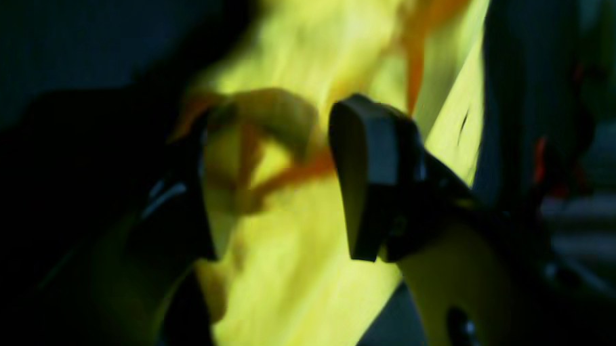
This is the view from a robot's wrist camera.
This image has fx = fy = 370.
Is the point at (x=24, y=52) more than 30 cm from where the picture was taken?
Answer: no
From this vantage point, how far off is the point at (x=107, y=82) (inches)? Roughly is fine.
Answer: About 5 in from the camera.
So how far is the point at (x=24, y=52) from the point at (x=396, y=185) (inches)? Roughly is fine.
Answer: ~5 in
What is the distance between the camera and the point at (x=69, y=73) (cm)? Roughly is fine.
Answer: I'd say 12 cm.
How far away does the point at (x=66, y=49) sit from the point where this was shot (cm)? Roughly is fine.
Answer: Around 12 cm.
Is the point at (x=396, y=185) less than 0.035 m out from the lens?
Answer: no
